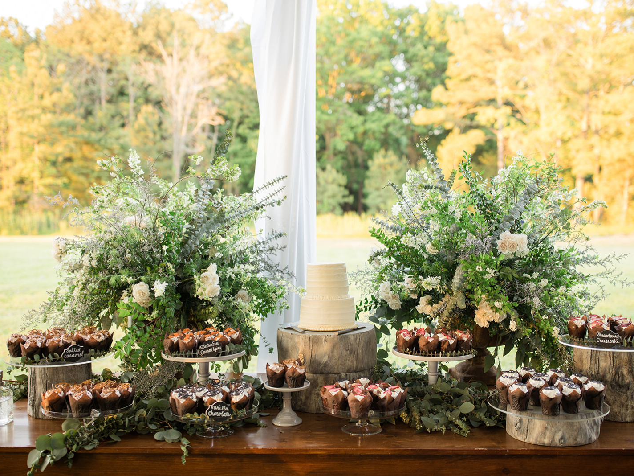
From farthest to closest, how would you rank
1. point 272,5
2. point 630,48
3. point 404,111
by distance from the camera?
point 404,111
point 630,48
point 272,5

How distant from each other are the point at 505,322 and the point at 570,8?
12.2 ft

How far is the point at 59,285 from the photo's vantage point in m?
1.92

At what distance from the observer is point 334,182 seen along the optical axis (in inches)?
197

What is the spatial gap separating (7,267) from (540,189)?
14.9ft

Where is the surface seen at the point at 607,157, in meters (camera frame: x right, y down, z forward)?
(2.44, -0.68, 4.36)

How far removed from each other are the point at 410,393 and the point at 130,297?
1.01 metres

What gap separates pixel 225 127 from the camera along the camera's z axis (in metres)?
4.97

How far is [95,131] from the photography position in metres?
4.97

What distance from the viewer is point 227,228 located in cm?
193

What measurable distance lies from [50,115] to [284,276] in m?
3.74

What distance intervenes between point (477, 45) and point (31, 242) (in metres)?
4.44

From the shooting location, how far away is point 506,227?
181cm

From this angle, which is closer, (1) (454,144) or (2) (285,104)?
(2) (285,104)

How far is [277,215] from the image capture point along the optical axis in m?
2.26

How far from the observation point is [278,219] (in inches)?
89.2

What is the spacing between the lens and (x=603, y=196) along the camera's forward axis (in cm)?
440

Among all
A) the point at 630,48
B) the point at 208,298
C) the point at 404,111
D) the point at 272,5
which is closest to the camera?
the point at 208,298

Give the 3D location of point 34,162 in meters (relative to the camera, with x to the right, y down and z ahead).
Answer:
(-2.58, -0.68, 4.79)

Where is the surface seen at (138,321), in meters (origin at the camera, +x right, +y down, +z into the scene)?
(-0.59, 0.27, 1.72)

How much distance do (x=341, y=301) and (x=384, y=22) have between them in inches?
163
